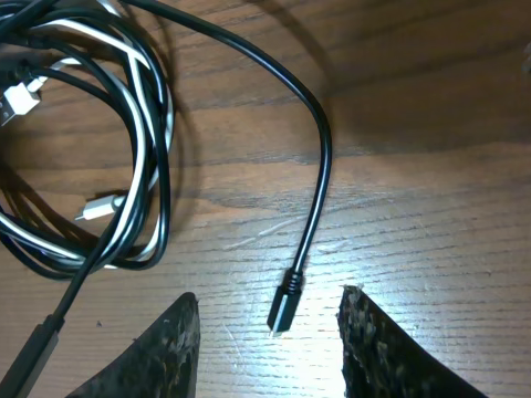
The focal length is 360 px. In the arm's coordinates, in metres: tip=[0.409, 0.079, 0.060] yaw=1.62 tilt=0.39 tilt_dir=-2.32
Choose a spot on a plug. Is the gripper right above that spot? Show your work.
Plug: pixel (288, 296)
Spot straight below the gripper: (304, 255)
Gap right in the picture ≈ -0.006 m
Gap up in the picture ≈ -0.021 m
Picture right, in the arm's axes = (cos(yaw), sin(yaw)) = (cos(1.62), sin(1.62)) = (-0.049, 0.999)
Picture up, in the arm's axes = (-sin(yaw), cos(yaw)) = (-0.999, -0.049)
Move = gap right * picture right + gap up * picture up = -0.006 * (-0.049, 0.999) + (-0.021) * (-0.999, -0.049) = (0.021, -0.005) m
Target = tip + move = (0.409, 0.079) + (0.021, -0.005) = (0.430, 0.074) m
Length of the move = sqrt(0.021^2 + (-0.005)^2) = 0.022 m
Lined up (within 0.02 m)? 0.022 >= 0.02, so no
